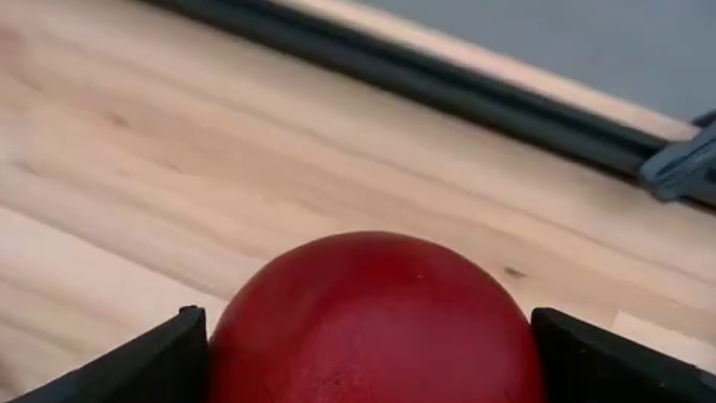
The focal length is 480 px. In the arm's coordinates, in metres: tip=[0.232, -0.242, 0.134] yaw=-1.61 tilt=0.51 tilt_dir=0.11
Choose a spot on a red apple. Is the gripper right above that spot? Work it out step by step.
Red apple: at (372, 375)
Where the gripper would land: (374, 325)
Error right in the image ≈ -0.001 m
Error up in the image ≈ -0.007 m
Image right, in the arm's axes = (cos(yaw), sin(yaw)) = (cos(-1.61), sin(-1.61)) = (-0.039, -0.999)
Image up, in the arm's axes = (-sin(yaw), cos(yaw)) = (0.999, -0.039)
Move = error right × image right + error up × image up = -0.001 × (-0.039, -0.999) + (-0.007) × (0.999, -0.039) = (-0.007, 0.001) m
Goal = tip + move = (0.232, -0.242) + (-0.007, 0.001) = (0.225, -0.241) m
Distance to move = √((-0.007)² + 0.001²) = 0.007 m
Lined up (within 0.02 m)? 0.007 < 0.02, so yes
